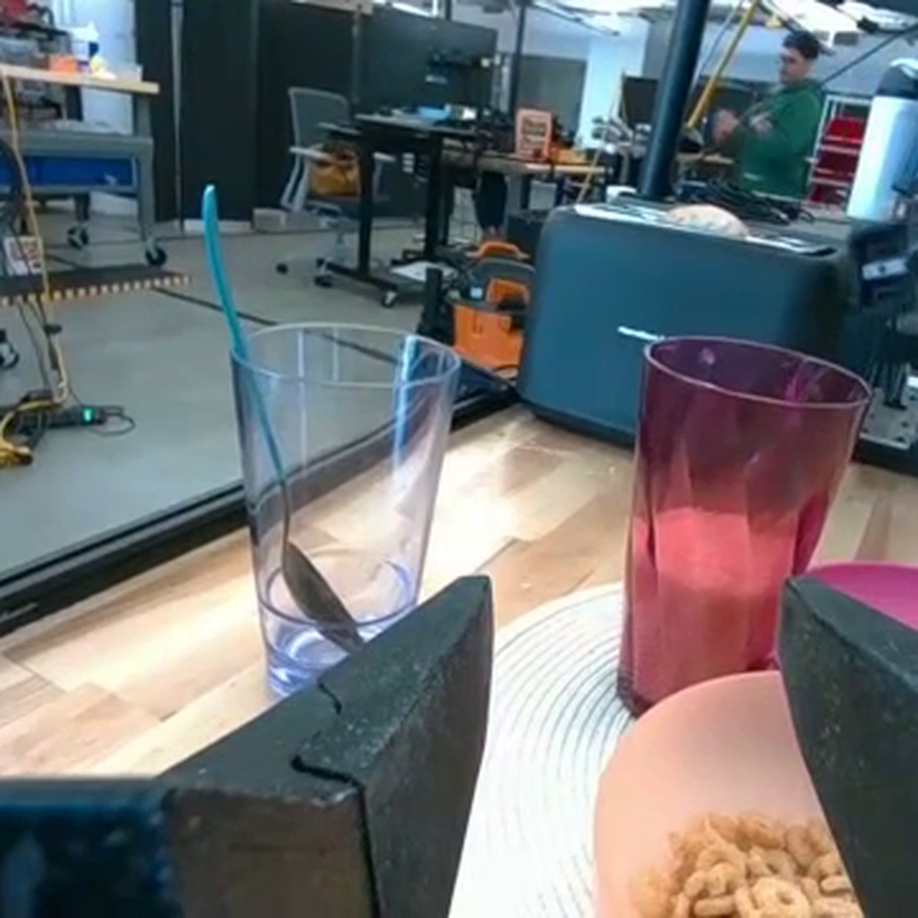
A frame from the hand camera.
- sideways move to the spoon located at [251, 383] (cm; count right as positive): -12.1
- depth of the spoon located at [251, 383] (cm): 29.0
